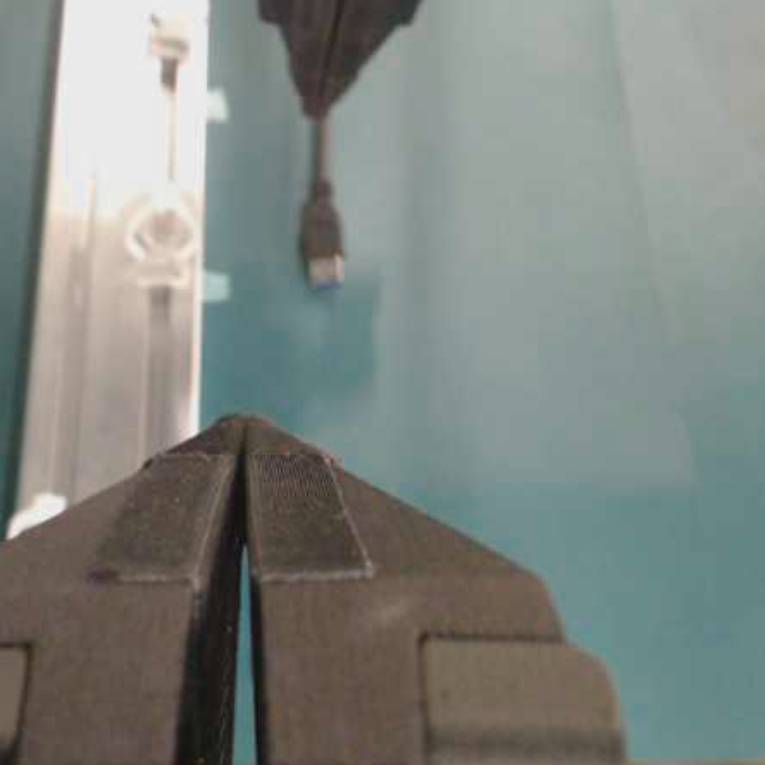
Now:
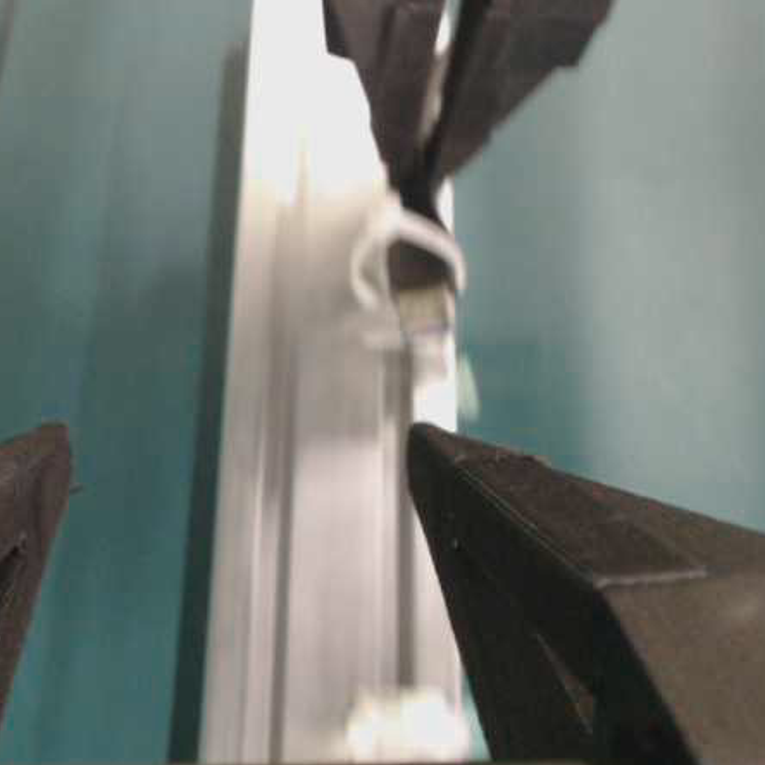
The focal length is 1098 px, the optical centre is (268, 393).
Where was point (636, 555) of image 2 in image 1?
on the gripper
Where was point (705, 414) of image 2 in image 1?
[370, 126]
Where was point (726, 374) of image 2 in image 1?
[385, 105]
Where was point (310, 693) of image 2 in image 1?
[109, 254]
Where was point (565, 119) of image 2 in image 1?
out of view
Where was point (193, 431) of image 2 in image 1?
[37, 127]
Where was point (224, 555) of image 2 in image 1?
[56, 183]
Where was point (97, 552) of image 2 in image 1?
out of view
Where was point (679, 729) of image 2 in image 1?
on the gripper
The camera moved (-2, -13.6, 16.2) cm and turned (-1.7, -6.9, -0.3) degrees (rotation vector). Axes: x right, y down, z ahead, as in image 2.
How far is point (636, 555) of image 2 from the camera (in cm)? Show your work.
Match in image 1: it moves with the camera, so can't triangulate
Depth ≈ 9.2 cm
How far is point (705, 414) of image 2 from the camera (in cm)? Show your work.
Match in image 1: (370, 126)
Lens distortion: small
With the camera's turn undone = (370, 126) rotated by (1.7, 6.9, 0.3) degrees = (508, 87)
Parallax in y = 87 − 414 = -327 px
Pixels from centre = 87 − 393 = -306 px
Depth = (focal length × move down − pixels from centre × move ahead) ÷ parallax = (1098 × (-13.6) − (-306) × 16.2) ÷ (-327) = (-14932.8 − (-4957.2)) ÷ (-327) = -9975.6 ÷ (-327) = 30.5 cm
